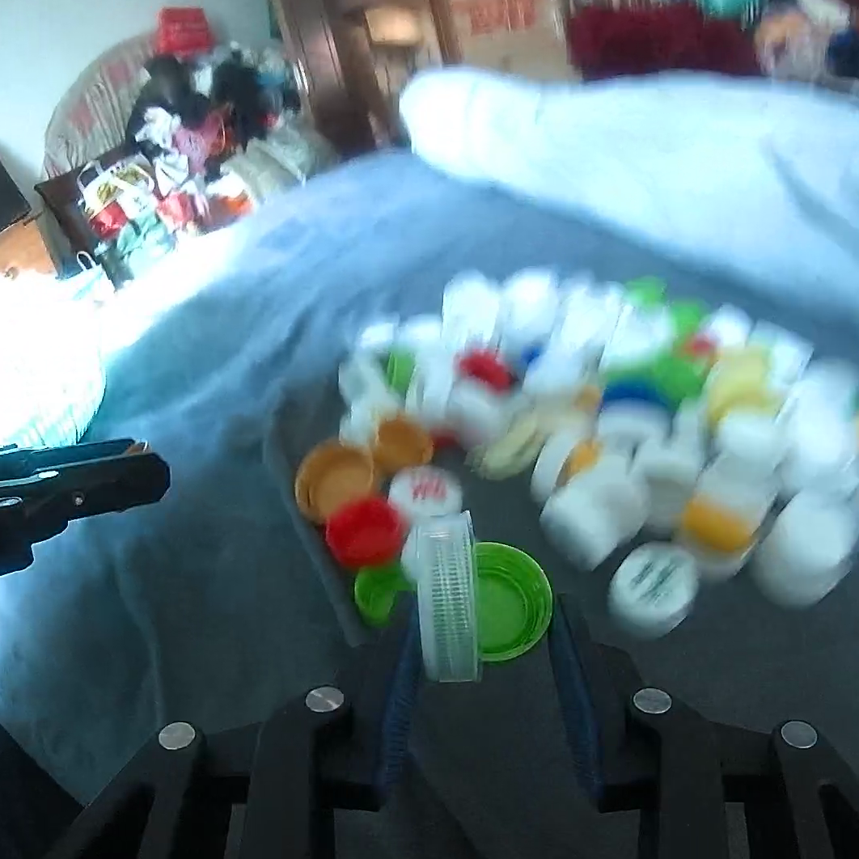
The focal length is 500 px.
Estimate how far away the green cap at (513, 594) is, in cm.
11.9
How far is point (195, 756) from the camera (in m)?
0.058
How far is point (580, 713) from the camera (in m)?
0.078
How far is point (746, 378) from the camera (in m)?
0.178
